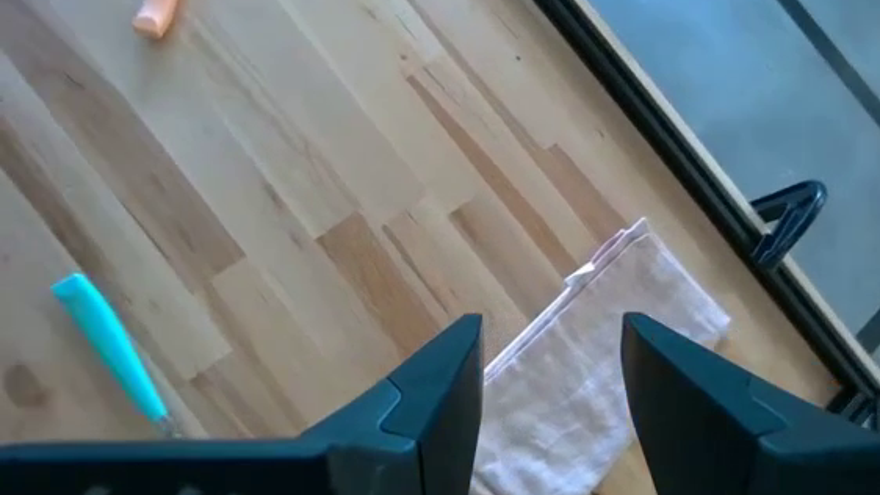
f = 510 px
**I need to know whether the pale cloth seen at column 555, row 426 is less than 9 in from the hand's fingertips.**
No

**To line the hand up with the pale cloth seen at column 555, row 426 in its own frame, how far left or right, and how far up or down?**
Right: 0.9 in, down: 8.1 in

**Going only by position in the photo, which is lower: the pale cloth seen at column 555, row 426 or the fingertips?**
The pale cloth seen at column 555, row 426

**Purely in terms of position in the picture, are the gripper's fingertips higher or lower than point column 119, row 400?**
Higher

